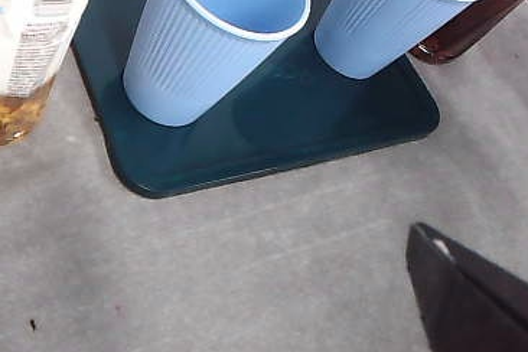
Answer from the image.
How far must you still advance to be level with the tray seen at (188, 176)?
Still 24.1 cm.
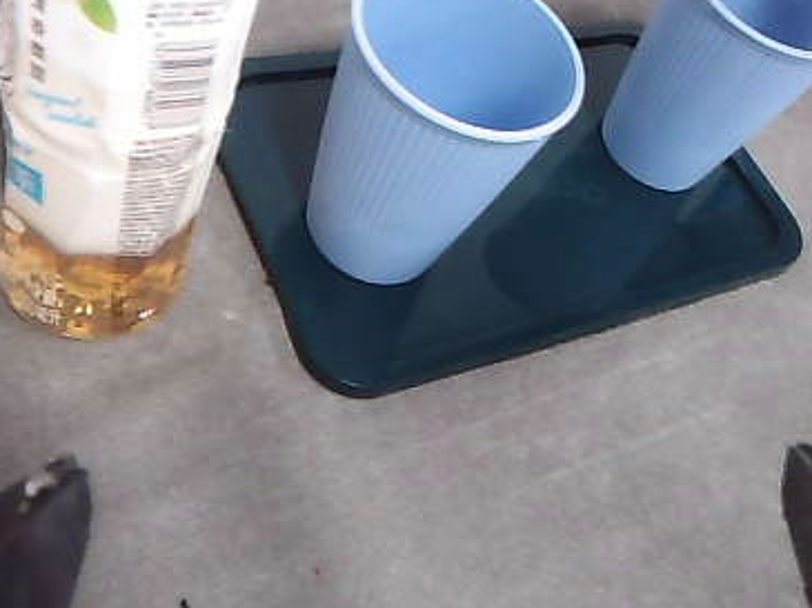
How far must you still advance to be level with the tray seen at (532, 270)?
Still 29.8 cm.
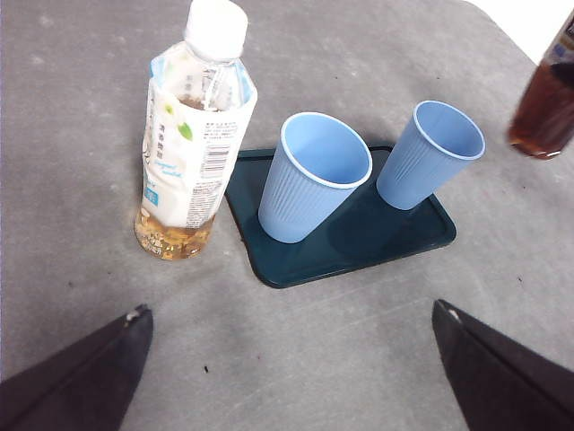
How far must you still advance to be level with the tray seen at (360, 250)?
Still 28.8 cm.
